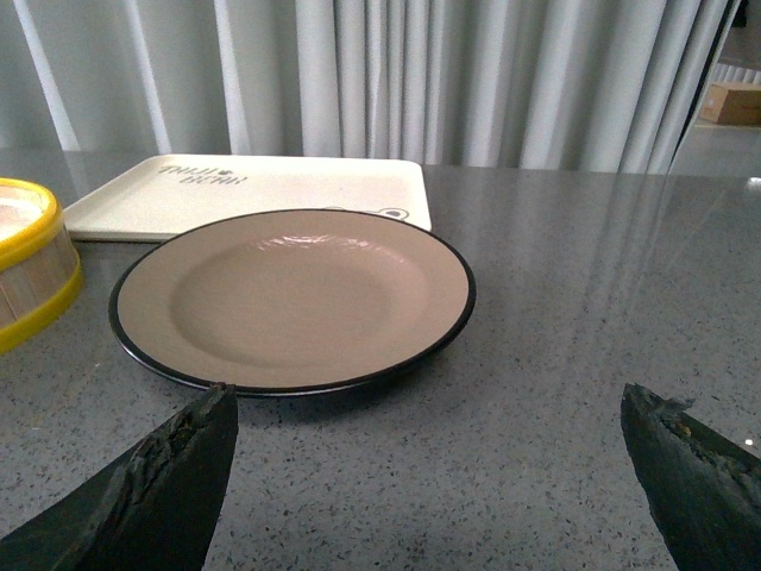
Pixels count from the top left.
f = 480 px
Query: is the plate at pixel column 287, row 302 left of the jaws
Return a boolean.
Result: true
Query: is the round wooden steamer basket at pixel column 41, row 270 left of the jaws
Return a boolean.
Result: true
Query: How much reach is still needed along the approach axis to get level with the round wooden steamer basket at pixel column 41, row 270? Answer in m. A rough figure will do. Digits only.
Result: 0.22
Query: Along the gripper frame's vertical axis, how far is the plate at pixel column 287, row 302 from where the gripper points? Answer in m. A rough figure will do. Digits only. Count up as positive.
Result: -0.11
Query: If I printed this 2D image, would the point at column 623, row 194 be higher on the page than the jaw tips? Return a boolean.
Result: true
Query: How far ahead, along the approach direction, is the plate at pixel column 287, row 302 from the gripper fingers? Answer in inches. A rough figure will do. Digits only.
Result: 8
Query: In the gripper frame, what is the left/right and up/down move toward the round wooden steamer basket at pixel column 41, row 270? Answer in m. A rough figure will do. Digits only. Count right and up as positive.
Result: [-0.25, -0.08]
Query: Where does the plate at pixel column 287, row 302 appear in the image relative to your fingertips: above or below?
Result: above
